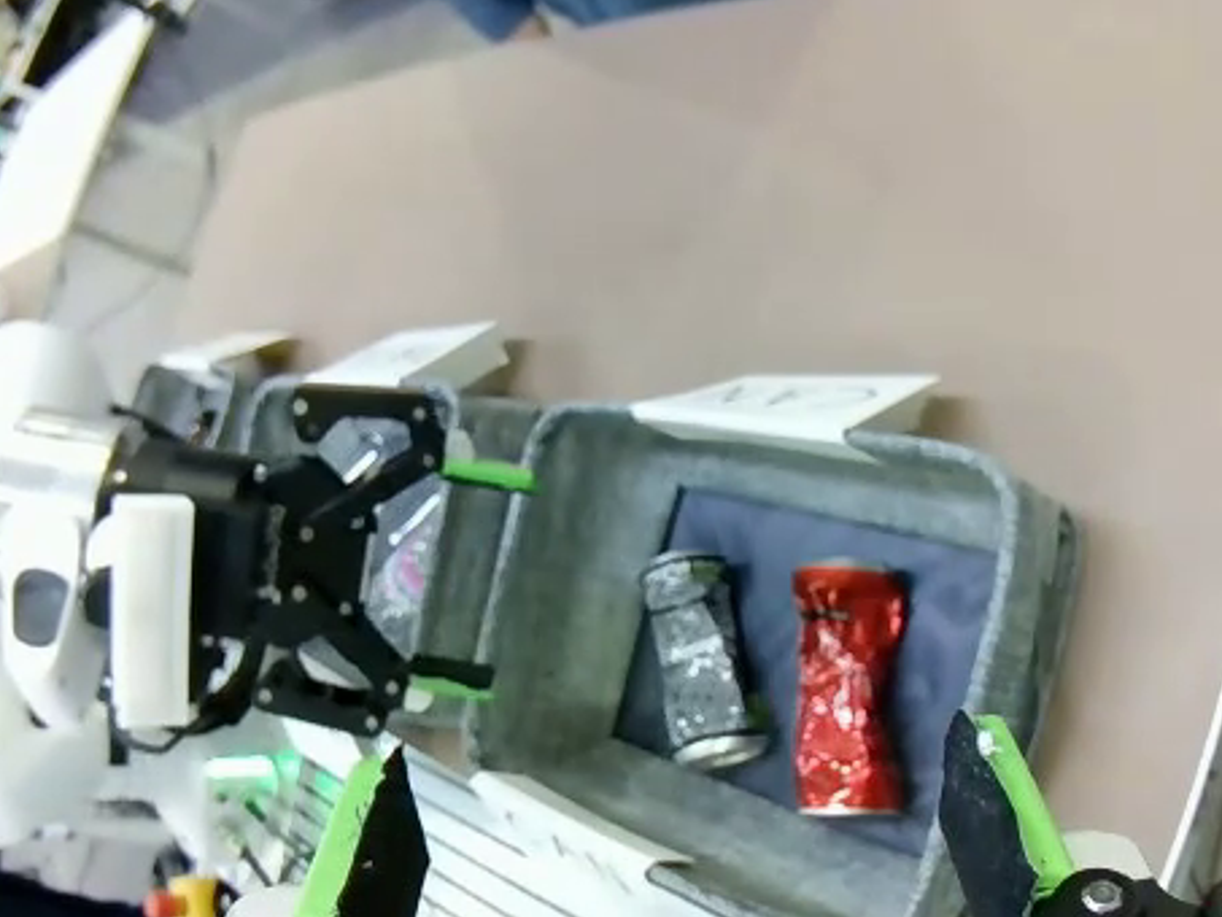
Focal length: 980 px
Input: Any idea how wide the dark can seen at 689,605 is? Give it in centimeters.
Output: 4 centimeters, roughly.
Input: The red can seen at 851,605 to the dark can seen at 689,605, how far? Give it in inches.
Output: Estimated: 4 inches.
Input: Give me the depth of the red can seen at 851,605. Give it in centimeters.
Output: Somewhere near 48 centimeters.
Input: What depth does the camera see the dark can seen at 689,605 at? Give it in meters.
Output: About 0.55 meters from the camera.
